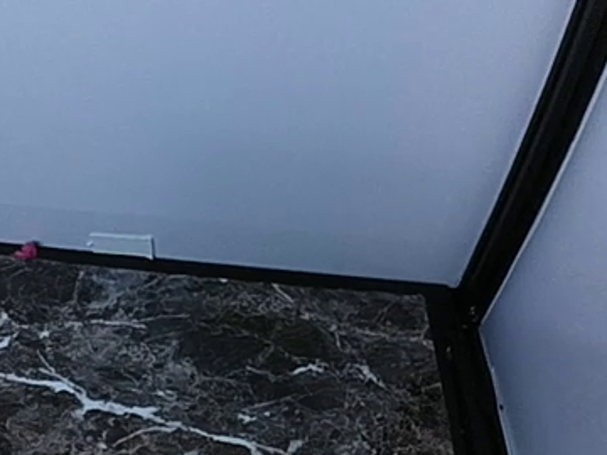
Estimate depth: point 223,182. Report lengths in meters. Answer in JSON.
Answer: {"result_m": 0.496}
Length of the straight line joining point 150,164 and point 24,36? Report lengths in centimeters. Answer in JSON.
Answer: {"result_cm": 15.3}
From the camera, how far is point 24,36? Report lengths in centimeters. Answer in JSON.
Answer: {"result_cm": 39.7}
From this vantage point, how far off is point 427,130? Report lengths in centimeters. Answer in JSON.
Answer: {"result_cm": 46.9}
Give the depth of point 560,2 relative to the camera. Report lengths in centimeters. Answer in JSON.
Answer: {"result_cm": 39.5}
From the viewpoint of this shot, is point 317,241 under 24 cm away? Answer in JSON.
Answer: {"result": false}
